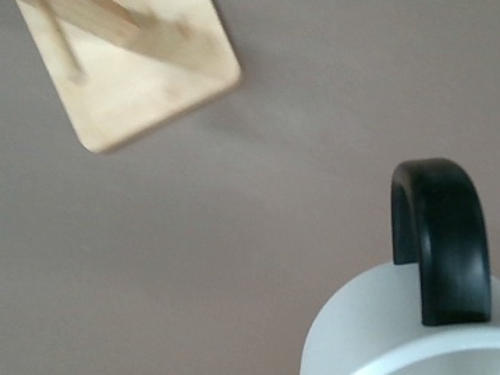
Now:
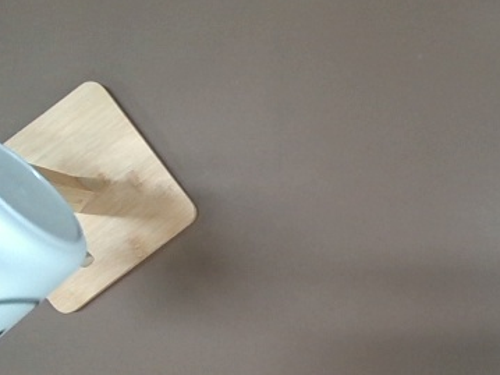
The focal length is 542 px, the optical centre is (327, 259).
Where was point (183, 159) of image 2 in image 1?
[240, 12]
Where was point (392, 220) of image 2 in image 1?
[453, 134]
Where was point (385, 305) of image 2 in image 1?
hidden
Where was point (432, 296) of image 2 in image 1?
hidden
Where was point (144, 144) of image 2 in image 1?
out of view
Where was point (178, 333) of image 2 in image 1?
[196, 201]
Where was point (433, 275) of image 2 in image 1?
[484, 208]
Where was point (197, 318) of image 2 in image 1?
[217, 189]
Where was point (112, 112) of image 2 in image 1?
out of view
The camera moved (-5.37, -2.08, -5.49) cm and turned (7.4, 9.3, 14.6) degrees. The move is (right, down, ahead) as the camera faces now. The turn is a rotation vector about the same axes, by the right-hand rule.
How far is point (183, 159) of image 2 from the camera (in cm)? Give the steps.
Same point in image 1: (240, 12)
Lens distortion: small
With the camera's turn undone = (240, 12) rotated by (-7.4, -9.3, -14.6) degrees = (102, 123)
Parallax in x = 102 - 183 = -81 px
Pixels from centre = 102 - 327 = -225 px
Depth = (focal length * move right - pixels from centre * move ahead) / parallax = (542 * (-5.37) - (-225) * (-5.49)) / (-81) = (-2910.54 - 1235.25) / (-81) = -4145.79 / (-81) = 51.2 cm
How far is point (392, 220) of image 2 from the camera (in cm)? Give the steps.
Same point in image 1: (453, 134)
Lens distortion: small
With the camera's turn undone = (453, 134) rotated by (-7.4, -9.3, -14.6) degrees = (337, 192)
Parallax in x = 337 - 392 = -55 px
Pixels from centre = 337 - 327 = 10 px
Depth = (focal length * move right - pixels from centre * move ahead) / parallax = (542 * (-5.37) - 10 * (-5.49)) / (-55) = (-2910.54 - (-54.9)) / (-55) = -2855.64 / (-55) = 51.9 cm
